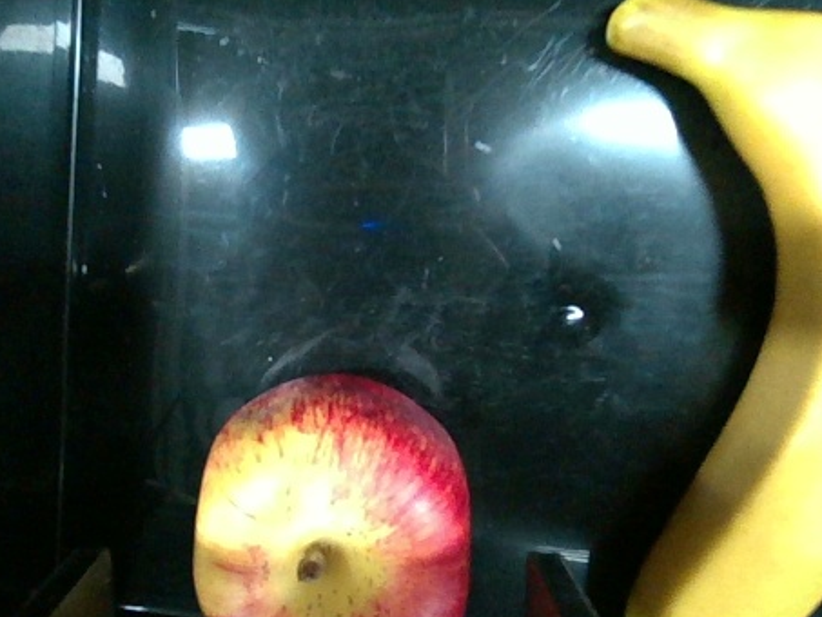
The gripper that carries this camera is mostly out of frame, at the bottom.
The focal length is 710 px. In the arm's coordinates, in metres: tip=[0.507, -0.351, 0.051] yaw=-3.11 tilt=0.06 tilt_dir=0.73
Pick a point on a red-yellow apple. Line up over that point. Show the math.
Red-yellow apple: pixel (331, 528)
Spot straight below the gripper: (319, 591)
Error right in the image: about 0.004 m
Error up in the image: about 0.020 m
Image right, in the arm's axes = (cos(yaw), sin(yaw)) = (cos(-3.11), sin(-3.11)) = (-1.000, -0.032)
Image up, in the arm's axes = (-sin(yaw), cos(yaw)) = (0.032, -1.000)
Move = error right * image right + error up * image up = 0.004 * (-1.000, -0.032) + 0.020 * (0.032, -1.000) = (-0.003, -0.020) m
Goal = tip + move = (0.507, -0.351) + (-0.003, -0.020) = (0.504, -0.371) m
Distance to move = sqrt((-0.003)^2 + (-0.020)^2) = 0.02022 m
Lined up to begin with (within 0.02 m)? 0.02022 >= 0.02, so no
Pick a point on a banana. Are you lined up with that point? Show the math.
Banana: pixel (812, 354)
Spot straight below the gripper: (319, 591)
Error right in the image: about 0.120 m
Error up in the image: about 0.051 m
Image right, in the arm's axes = (cos(yaw), sin(yaw)) = (cos(-3.11), sin(-3.11)) = (-1.000, -0.032)
Image up, in the arm's axes = (-sin(yaw), cos(yaw)) = (0.032, -1.000)
Move = error right * image right + error up * image up = 0.120 * (-1.000, -0.032) + 0.051 * (0.032, -1.000) = (-0.118, -0.055) m
Goal = tip + move = (0.507, -0.351) + (-0.118, -0.055) = (0.389, -0.406) m
Distance to move = sqrt((-0.118)^2 + (-0.055)^2) = 0.130 m
Lined up (within 0.02 m)? 0.130 >= 0.02, so no
